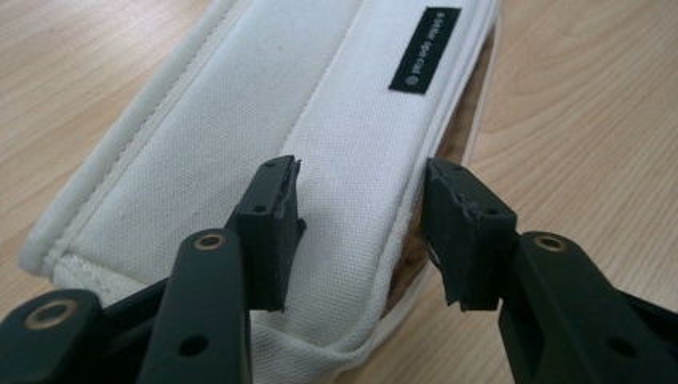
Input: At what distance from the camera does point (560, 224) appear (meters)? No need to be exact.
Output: Approximately 0.14 m
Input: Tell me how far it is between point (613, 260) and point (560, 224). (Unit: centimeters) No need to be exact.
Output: Approximately 2 cm
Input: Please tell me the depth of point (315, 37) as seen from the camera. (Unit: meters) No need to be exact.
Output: Approximately 0.16 m
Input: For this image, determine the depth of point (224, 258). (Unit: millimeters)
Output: Approximately 68 mm
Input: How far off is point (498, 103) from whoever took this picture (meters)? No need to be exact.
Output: Approximately 0.16 m
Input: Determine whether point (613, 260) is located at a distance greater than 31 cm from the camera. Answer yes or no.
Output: No
